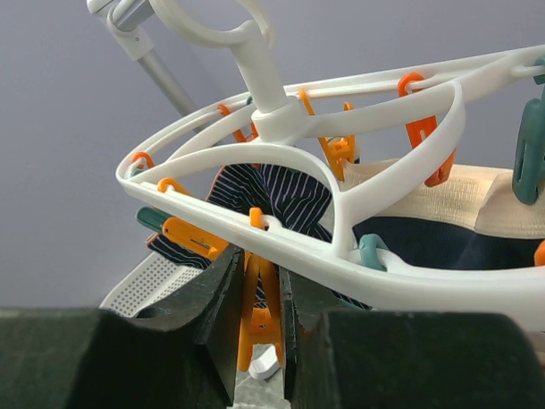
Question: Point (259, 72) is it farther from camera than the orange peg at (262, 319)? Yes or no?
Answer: yes

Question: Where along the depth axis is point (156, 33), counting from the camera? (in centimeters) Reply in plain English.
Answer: The estimated depth of point (156, 33) from the camera is 76.5 centimeters.

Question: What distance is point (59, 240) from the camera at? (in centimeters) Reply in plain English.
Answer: The range from the camera to point (59, 240) is 77.0 centimeters.

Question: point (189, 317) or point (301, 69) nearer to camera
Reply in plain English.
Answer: Weighing point (189, 317) against point (301, 69) for camera distance, the nearer is point (189, 317).

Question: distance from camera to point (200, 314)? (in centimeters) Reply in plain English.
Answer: The distance from the camera to point (200, 314) comes out to 7.2 centimeters.

